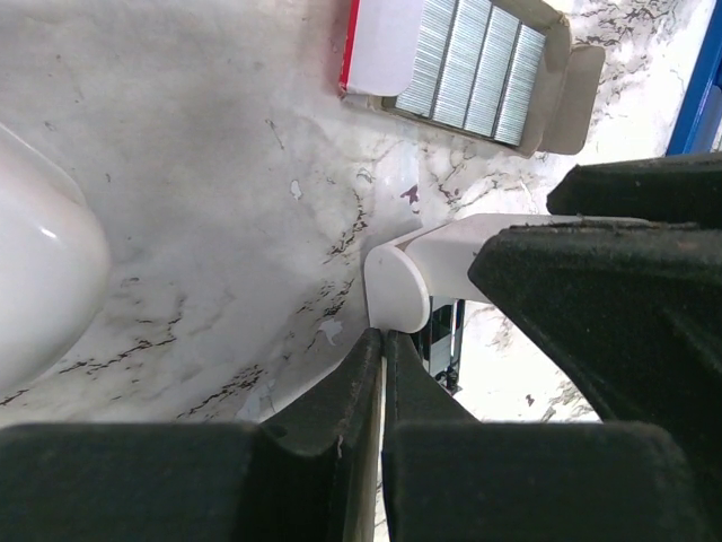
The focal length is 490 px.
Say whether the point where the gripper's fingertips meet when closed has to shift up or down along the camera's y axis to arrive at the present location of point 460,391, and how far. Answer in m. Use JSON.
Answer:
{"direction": "down", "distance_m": 0.028}

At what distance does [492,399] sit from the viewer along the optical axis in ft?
0.691

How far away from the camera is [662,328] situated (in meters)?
0.072

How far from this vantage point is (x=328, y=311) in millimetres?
144

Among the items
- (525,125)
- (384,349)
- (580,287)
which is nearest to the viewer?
(580,287)

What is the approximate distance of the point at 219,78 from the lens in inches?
4.23

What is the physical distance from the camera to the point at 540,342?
0.299ft

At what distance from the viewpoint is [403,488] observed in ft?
0.100

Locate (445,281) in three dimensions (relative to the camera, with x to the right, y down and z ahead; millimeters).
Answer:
(22, 3, 124)

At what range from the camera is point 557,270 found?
82mm

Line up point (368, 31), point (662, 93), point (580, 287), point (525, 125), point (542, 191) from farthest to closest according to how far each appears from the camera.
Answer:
point (662, 93) > point (542, 191) > point (525, 125) > point (368, 31) > point (580, 287)

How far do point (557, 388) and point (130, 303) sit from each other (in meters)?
0.209

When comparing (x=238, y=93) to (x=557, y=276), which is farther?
(x=238, y=93)

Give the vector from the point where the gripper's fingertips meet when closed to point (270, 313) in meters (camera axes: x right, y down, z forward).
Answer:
(-0.032, -0.009, -0.015)

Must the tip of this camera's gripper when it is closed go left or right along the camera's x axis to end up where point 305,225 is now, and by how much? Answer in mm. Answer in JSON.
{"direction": "left", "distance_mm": 22}

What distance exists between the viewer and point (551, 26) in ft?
0.477

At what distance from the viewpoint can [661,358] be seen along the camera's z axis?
2.92 inches

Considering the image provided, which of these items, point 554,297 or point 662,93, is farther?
point 662,93

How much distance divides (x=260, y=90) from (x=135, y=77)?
0.083 ft

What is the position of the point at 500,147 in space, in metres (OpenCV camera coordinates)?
(0.046, -0.041, 0.158)

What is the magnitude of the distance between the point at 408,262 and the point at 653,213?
59 mm

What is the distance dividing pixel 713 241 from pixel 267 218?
95 millimetres

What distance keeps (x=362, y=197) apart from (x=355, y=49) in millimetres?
41

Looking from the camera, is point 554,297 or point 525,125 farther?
point 525,125

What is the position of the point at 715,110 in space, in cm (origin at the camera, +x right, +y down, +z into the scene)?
(17.7, -8.0, 22.6)

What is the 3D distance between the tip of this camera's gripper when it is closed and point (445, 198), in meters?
0.049

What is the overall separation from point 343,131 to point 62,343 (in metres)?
0.086
